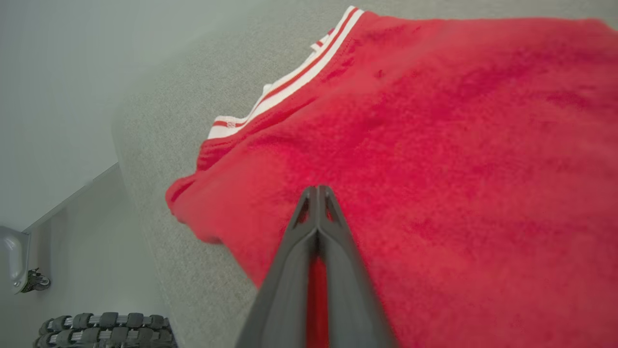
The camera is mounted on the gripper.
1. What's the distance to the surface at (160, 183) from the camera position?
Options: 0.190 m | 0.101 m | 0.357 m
0.190 m
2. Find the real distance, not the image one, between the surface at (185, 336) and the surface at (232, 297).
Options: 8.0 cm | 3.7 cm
3.7 cm
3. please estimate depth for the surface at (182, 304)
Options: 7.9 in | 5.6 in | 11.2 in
5.6 in
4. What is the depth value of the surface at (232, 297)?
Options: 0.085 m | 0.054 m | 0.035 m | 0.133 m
0.133 m
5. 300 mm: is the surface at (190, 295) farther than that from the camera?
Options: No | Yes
No
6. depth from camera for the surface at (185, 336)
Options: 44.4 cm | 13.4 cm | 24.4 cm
13.4 cm
